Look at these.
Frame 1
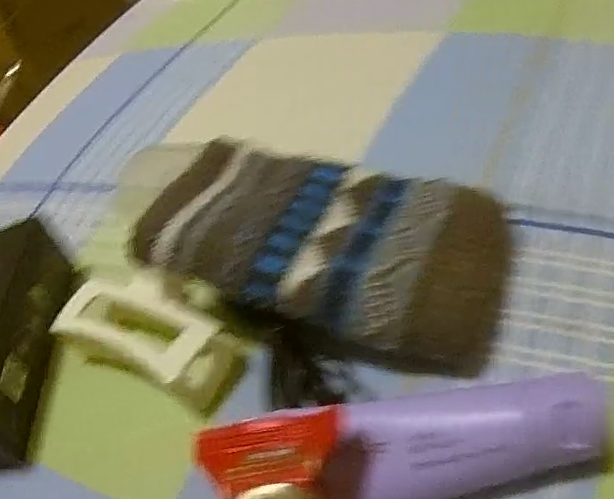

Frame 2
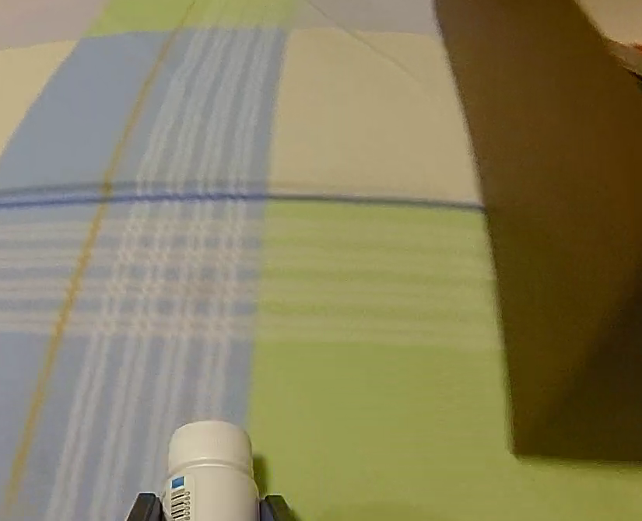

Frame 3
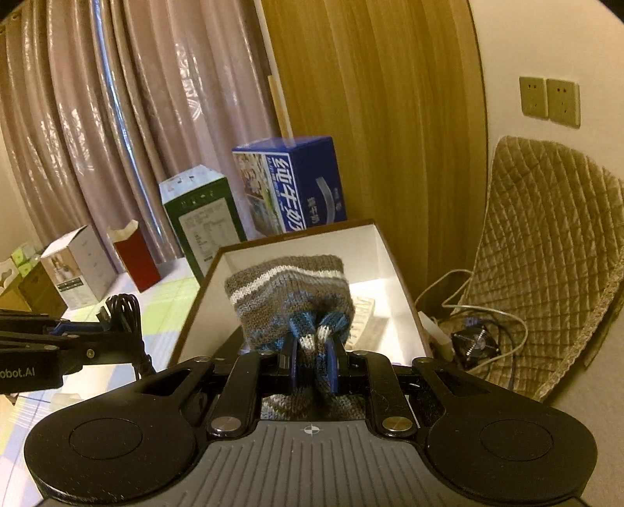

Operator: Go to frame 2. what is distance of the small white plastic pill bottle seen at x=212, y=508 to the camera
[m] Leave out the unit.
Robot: 0.12
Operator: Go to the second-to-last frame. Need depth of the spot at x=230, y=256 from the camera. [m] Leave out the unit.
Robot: 0.23
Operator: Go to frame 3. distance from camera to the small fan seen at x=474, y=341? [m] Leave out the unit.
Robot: 0.65
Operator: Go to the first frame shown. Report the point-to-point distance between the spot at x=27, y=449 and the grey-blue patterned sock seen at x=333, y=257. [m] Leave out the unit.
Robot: 0.16
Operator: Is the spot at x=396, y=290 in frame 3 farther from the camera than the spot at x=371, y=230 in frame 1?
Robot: Yes.
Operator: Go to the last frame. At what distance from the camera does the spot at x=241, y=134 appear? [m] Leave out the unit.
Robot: 1.30
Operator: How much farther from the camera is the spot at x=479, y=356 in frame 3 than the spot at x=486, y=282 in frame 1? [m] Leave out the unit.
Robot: 0.38
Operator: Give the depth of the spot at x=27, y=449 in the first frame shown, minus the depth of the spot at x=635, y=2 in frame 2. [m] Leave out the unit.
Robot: -0.10
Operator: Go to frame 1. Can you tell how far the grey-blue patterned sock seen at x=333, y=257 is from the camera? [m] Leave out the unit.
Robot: 0.24
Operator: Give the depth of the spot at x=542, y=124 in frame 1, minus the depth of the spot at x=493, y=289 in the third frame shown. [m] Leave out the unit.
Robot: -0.31
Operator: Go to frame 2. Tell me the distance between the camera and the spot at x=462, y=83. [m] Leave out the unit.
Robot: 0.31
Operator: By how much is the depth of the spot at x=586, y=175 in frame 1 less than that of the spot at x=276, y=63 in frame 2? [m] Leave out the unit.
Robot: 0.05
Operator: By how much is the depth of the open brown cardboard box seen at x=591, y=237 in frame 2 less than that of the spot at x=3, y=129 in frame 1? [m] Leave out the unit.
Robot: 0.97
